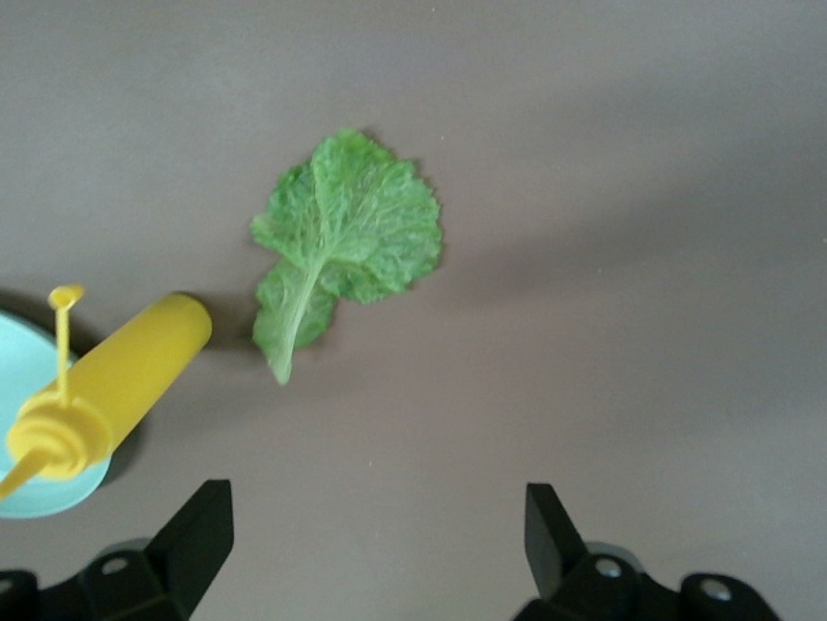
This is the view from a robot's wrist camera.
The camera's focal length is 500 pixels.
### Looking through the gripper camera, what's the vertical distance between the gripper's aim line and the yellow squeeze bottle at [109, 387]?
up: 0.9 centimeters

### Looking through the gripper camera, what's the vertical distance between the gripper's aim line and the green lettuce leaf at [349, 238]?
up: 8.8 centimeters

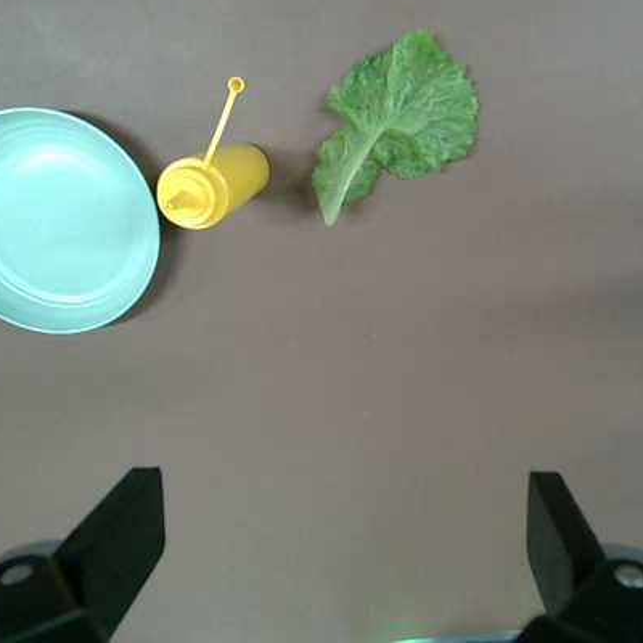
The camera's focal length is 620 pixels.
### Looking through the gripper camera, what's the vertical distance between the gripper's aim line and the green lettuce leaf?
up: 13.3 centimeters

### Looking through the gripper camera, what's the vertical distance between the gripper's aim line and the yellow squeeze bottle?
up: 7.9 centimeters

